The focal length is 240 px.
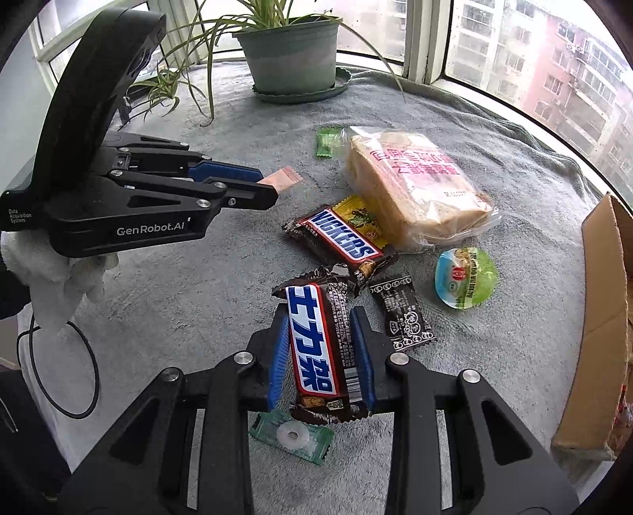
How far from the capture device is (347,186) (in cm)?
19.6

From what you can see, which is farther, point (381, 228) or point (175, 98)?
point (175, 98)

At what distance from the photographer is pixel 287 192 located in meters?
0.197

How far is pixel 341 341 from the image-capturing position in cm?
10.3

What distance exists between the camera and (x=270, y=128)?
0.254 meters

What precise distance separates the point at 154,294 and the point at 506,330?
0.856 feet

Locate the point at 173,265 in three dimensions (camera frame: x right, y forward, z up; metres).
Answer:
(-0.116, 0.170, -0.012)

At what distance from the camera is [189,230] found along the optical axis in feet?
0.331

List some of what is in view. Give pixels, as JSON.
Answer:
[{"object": "green-wrapped ring mint", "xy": [293, 436]}]

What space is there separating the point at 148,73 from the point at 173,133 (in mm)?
284

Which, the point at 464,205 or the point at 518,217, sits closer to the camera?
the point at 464,205

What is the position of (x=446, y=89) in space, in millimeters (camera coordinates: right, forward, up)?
(196, 276, 246)

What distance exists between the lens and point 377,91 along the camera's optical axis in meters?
0.291

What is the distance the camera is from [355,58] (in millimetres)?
340

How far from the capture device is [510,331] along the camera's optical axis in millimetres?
122

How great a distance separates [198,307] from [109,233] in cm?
9.3

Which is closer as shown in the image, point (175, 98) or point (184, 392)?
point (184, 392)

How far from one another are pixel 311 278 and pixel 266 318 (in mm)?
46
